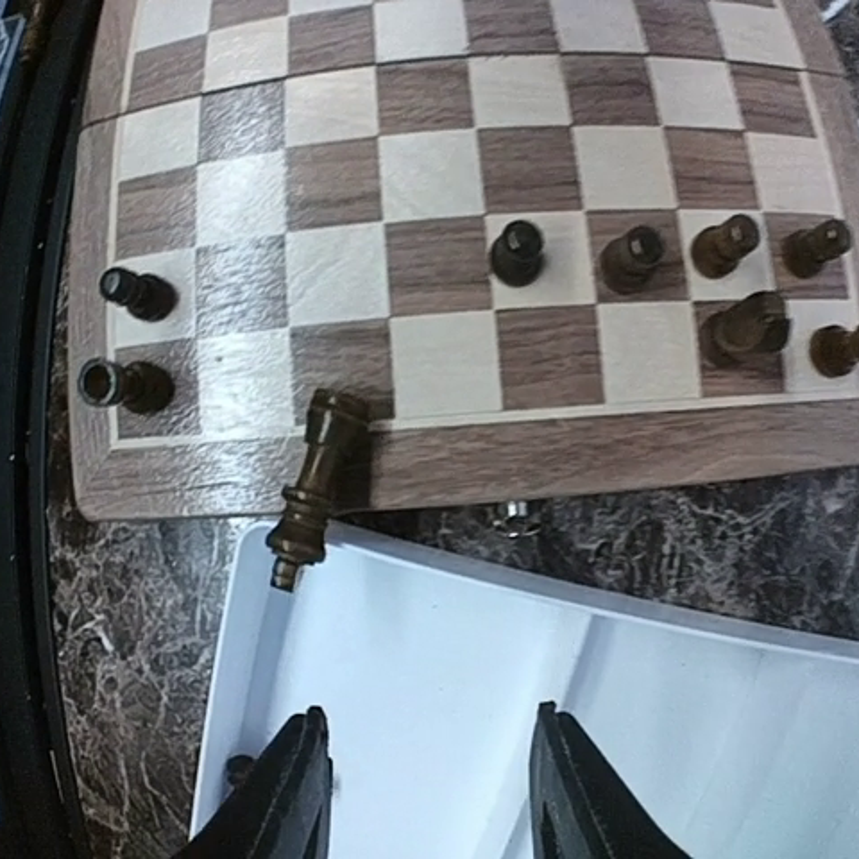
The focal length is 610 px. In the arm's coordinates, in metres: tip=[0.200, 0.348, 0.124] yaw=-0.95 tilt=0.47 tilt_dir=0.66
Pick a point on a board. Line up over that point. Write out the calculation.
Board: at (312, 161)
Going straight down, the gripper lands at: (438, 595)
Error right in the picture ≈ -0.038 m
Error up in the picture ≈ 0.139 m
Picture right, in the arm's axes = (cos(yaw), sin(yaw)) = (cos(-0.95), sin(-0.95)) = (0.582, -0.813)
Picture up, in the arm's axes = (-sin(yaw), cos(yaw)) = (0.813, 0.582)
Move = error right × picture right + error up × picture up = -0.038 × (0.582, -0.813) + 0.139 × (0.813, 0.582) = (0.091, 0.112) m
Target = tip + move = (0.200, 0.348) + (0.091, 0.112) = (0.291, 0.460) m
Length of the move = √(0.091² + 0.112²) = 0.144 m
Lined up before the move (within 0.02 m)? 0.144 ≥ 0.02, so no
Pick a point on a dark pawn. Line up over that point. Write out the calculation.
Dark pawn: at (145, 296)
Going straight down, the gripper lands at: (438, 595)
Error right in the picture ≈ -0.087 m
Error up in the picture ≈ 0.095 m
Picture right, in the arm's axes = (cos(yaw), sin(yaw)) = (cos(-0.95), sin(-0.95)) = (0.582, -0.813)
Picture up, in the arm's axes = (-sin(yaw), cos(yaw)) = (0.813, 0.582)
Move = error right × picture right + error up × picture up = -0.087 × (0.582, -0.813) + 0.095 × (0.813, 0.582) = (0.027, 0.126) m
Target = tip + move = (0.200, 0.348) + (0.027, 0.126) = (0.227, 0.474) m
Length of the move = √(0.027² + 0.126²) = 0.129 m
Lined up before the move (within 0.02 m)? 0.129 ≥ 0.02, so no
